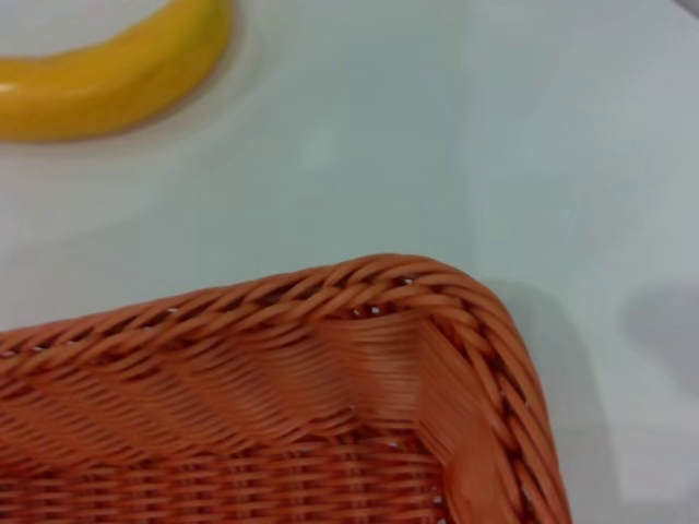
What's the depth of point <438, 115> in this frame? A rough figure will do. Don't use digits.
Answer:
three hundred twelve millimetres
Point <205, 170> is how far from the camera? A rough figure will do. Don't use digits.
Answer:
three hundred fifteen millimetres
distance from camera to point <362, 43>? A rough figure will do. Don't use digits.
Answer:
three hundred twenty-five millimetres
How far away does point <189, 491> sit from the point where this was shot? A rough figure will do. Don't use digits.
Answer:
two hundred fifty millimetres
Give me the depth of point <472, 92>. A rough figure will do. Don't use digits.
Answer:
three hundred fifteen millimetres
How far back from the lens is point <368, 216>? A rough figure will do. Don't use digits.
Answer:
three hundred one millimetres
Report the depth value at point <228, 135>. A rough figure will do. Don't use digits.
Answer:
three hundred nineteen millimetres
